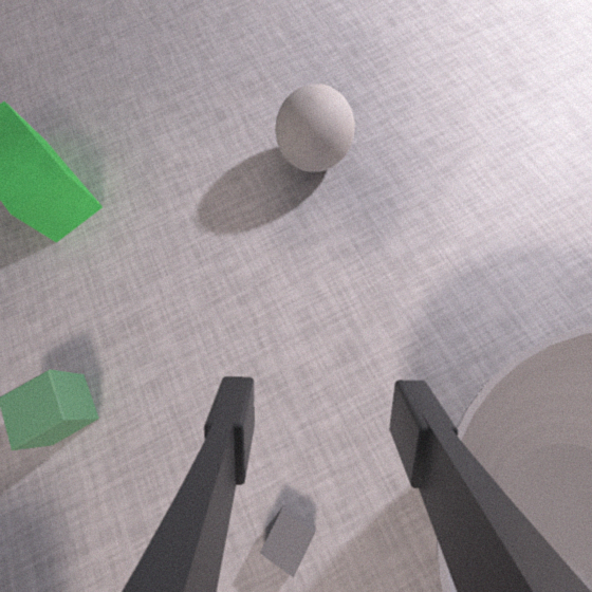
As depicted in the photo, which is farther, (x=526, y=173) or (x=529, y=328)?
(x=526, y=173)

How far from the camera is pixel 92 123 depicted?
1.009 ft

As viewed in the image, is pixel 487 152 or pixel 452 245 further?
pixel 487 152

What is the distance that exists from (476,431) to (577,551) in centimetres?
8.2

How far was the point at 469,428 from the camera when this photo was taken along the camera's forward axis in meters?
0.174

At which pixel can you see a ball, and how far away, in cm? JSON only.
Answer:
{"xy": [314, 128], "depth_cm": 22.4}

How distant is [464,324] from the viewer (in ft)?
0.745

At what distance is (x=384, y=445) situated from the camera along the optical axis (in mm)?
208

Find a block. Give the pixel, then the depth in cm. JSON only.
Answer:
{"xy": [289, 540], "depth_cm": 18.6}

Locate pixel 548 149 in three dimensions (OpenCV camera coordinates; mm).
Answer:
(190, -110, 262)

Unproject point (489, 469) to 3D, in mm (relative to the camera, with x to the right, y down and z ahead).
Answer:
(108, 97, 194)

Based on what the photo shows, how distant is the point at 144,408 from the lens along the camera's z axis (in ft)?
0.743

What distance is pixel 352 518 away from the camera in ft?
0.650

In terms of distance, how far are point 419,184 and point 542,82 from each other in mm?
141

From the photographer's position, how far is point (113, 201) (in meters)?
0.280

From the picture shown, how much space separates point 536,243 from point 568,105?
0.128 m

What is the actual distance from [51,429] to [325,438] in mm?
158

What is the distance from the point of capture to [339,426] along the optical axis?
0.701 feet

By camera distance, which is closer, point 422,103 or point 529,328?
point 529,328
